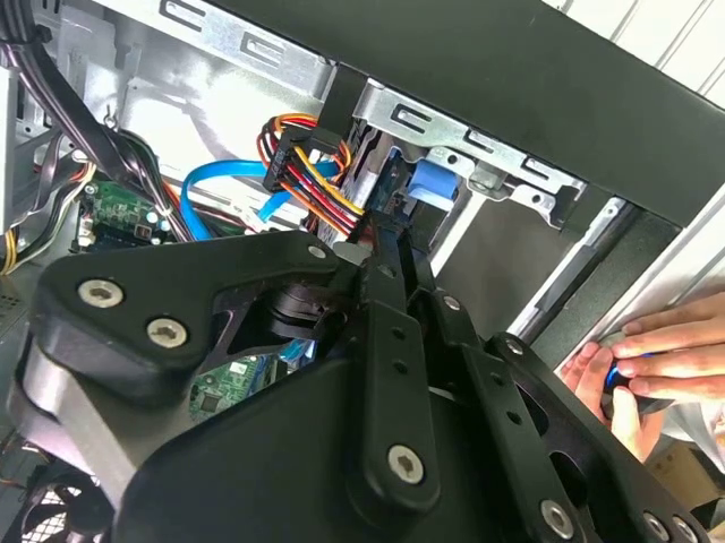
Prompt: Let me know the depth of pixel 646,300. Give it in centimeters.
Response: ~39.5 cm

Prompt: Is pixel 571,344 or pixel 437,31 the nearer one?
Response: Pixel 437,31

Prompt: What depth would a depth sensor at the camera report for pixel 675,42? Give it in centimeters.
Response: ~28.7 cm

